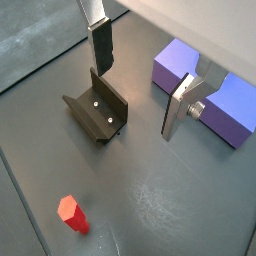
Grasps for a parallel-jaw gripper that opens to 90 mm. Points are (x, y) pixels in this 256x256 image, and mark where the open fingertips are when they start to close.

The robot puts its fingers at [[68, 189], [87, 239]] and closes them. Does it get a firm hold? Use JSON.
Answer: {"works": true}

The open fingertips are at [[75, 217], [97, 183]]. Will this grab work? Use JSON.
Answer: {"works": false, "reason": "finger_hits_object"}

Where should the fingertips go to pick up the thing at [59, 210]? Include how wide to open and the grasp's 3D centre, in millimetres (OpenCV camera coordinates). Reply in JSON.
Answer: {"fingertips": [[62, 235], [85, 197]], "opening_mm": 43, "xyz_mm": [-68, 88, 207]}

